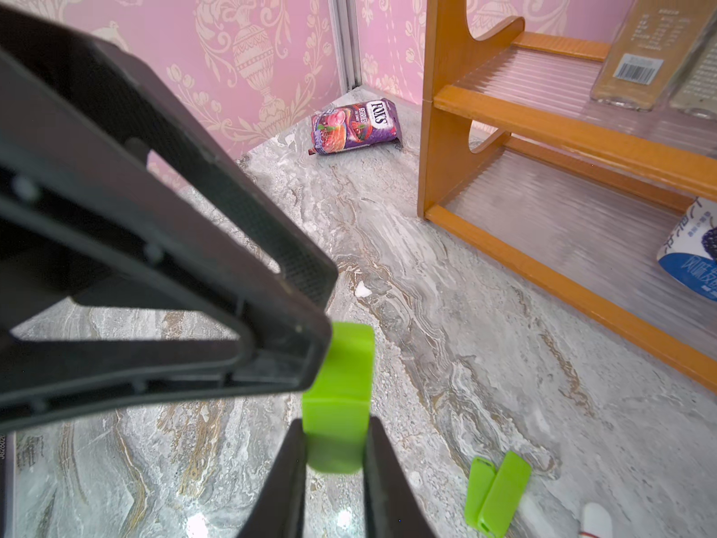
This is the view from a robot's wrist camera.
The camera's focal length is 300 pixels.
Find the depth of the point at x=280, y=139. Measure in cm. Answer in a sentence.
From the lens, the point at x=280, y=139 is about 56.9 cm away.

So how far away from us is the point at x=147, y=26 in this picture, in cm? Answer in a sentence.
From the viewpoint of this photo, the point at x=147, y=26 is 42.1 cm away.

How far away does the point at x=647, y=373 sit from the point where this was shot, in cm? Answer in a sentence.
The point at x=647, y=373 is at a depth of 28.4 cm.

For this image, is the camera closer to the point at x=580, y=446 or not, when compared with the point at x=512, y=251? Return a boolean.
True

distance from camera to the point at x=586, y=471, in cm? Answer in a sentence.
From where the picture was taken, the point at x=586, y=471 is about 24.9 cm away.

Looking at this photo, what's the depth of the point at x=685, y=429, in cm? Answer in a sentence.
Relative to the camera, the point at x=685, y=429 sits at a depth of 26.0 cm.

